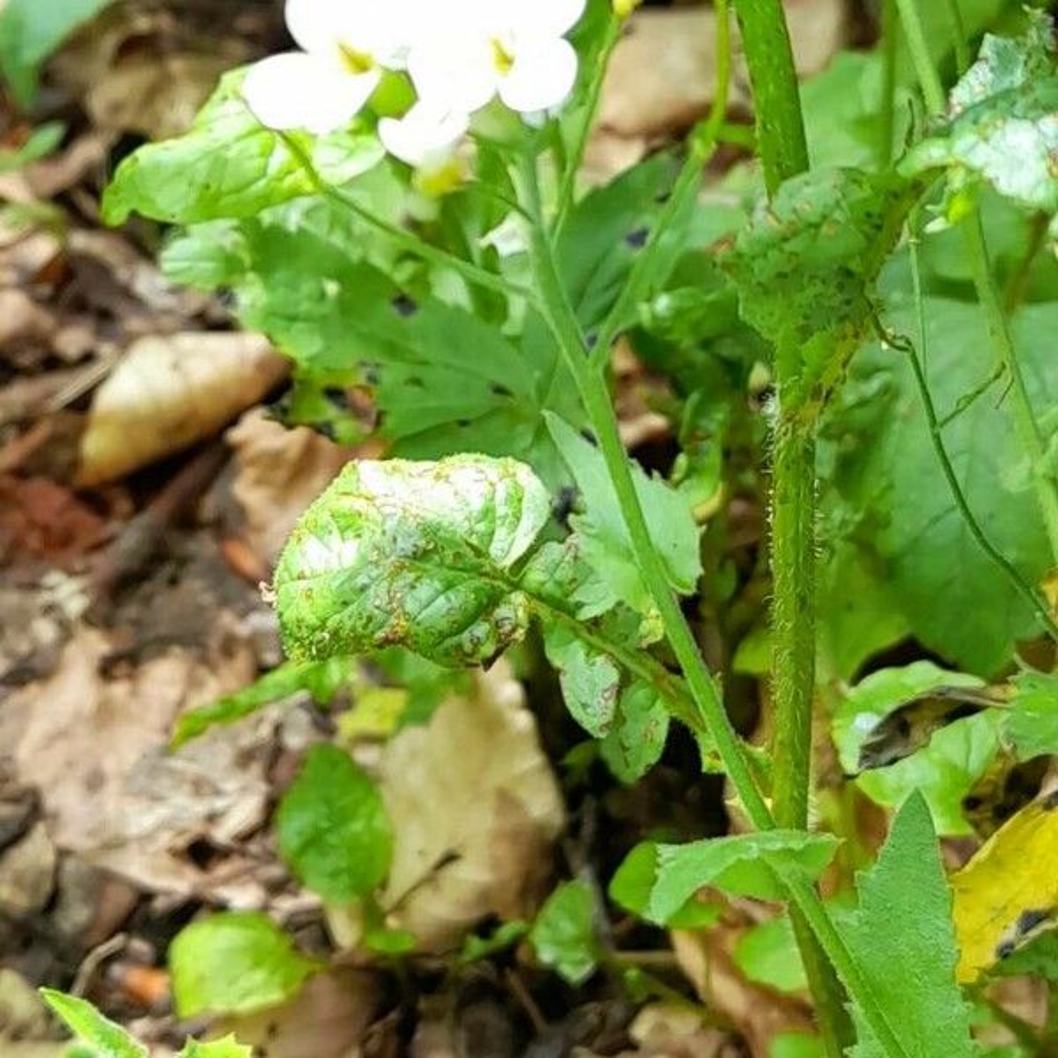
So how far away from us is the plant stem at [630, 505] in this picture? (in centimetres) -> It's about 21.6 cm away.
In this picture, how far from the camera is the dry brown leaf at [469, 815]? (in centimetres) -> Roughly 29.5 cm from the viewpoint.
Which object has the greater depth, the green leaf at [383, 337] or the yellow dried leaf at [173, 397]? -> The yellow dried leaf is farther.
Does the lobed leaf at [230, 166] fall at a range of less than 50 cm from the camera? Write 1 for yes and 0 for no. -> 1
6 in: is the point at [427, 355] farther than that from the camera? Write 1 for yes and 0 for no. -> 1
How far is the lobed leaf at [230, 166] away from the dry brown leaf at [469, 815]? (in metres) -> Around 0.087 m, point to point.
